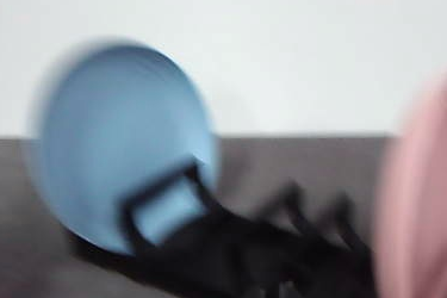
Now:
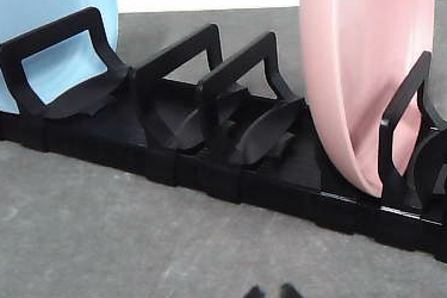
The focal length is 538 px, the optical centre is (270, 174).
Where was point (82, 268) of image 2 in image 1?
out of view
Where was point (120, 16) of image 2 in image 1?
[209, 139]
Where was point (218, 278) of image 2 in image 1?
out of view
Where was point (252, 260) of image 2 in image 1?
out of view
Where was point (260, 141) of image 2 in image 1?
[331, 294]
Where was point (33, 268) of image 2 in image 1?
out of view
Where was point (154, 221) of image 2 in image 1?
out of view
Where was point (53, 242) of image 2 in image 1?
out of view
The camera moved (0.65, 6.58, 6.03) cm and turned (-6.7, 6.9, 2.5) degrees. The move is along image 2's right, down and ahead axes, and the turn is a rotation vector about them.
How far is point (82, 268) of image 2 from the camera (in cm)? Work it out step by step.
In image 1: out of view, so can't triangulate
Depth by eye ≈ 30.0 cm
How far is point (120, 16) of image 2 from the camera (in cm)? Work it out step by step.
In image 1: (209, 139)
Lens distortion: small
Corrected for the turn = (209, 139) rotated by (6.7, -6.9, -2.5) degrees = (138, 78)
Shift in y = 78 − 16 = 62 px
Pixels from centre = 78 − 174 = -96 px
Depth = (focal length × move down − pixels from centre × move ahead) ÷ shift = (538 × 6.58 − (-96) × 6.03) ÷ 62 = (3540.04 − (-578.88)) ÷ 62 = 4118.92 ÷ 62 = 66.4 cm
